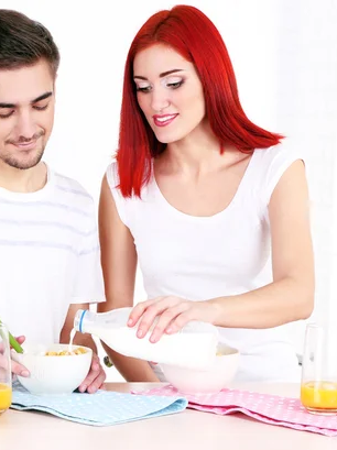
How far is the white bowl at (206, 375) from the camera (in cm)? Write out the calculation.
Endpoints: (166, 380), (239, 356)
Actual span ~ 14.2 cm
Span in the image = sqrt((239 - 166)**2 + (380 - 356)**2) = 77 px
Focal length ~ 960 px
Depth = focal length * actual span / span in the image = 960 * 14.2 / 77 = 177.0 cm
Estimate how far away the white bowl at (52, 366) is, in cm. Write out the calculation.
Endpoints: (12, 357), (93, 353)
Actual span ~ 14.3 cm
Span in the image = sqrt((93 - 12)**2 + (357 - 353)**2) = 81 px
Depth = focal length * actual span / span in the image = 960 * 14.3 / 81 = 169.5 cm
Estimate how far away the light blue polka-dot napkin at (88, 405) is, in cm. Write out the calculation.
Endpoints: (11, 394), (183, 410)
Actual span ~ 29.7 cm
Span in the image = sqrt((183 - 11)**2 + (410 - 394)**2) = 173 px
Depth = focal length * actual span / span in the image = 960 * 29.7 / 173 = 164.8 cm
